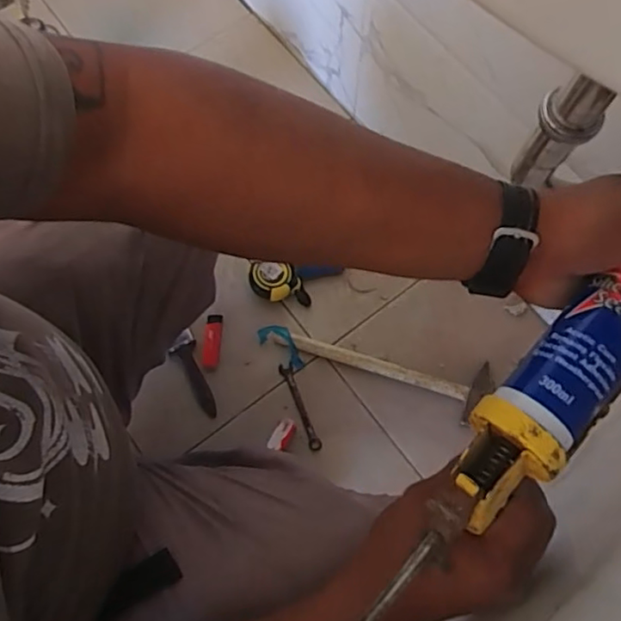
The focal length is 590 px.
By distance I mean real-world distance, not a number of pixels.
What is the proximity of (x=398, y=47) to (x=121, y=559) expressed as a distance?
69.6cm

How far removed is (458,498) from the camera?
11.90 inches

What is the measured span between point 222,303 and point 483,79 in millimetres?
495

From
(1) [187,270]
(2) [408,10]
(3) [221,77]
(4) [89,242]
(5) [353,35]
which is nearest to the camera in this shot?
(3) [221,77]

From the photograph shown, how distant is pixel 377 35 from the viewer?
2.688 ft

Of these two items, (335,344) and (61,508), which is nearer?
(61,508)

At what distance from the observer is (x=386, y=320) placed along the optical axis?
0.924 metres

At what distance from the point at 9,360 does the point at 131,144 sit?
162mm

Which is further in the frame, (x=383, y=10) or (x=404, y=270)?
(x=383, y=10)

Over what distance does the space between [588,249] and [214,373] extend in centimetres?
66.4

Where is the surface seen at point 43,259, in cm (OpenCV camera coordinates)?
(-23.0, -4.4, 50.6)

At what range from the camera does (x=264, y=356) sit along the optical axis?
2.964 ft

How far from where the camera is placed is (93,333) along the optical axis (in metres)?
0.539

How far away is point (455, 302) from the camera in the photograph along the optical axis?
0.926 m

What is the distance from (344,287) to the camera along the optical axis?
93.8cm

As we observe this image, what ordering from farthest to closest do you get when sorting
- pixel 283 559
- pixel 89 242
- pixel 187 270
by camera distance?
pixel 187 270 → pixel 89 242 → pixel 283 559

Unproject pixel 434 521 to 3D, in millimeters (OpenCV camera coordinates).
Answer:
(65, 111, 310)

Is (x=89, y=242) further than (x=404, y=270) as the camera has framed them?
Yes

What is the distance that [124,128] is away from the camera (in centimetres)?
28.6

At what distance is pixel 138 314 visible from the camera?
54.9 cm

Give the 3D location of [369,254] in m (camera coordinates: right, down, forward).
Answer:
(0.034, -0.033, 0.341)

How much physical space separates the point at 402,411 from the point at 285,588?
1.614ft

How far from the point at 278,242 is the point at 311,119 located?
6.9cm
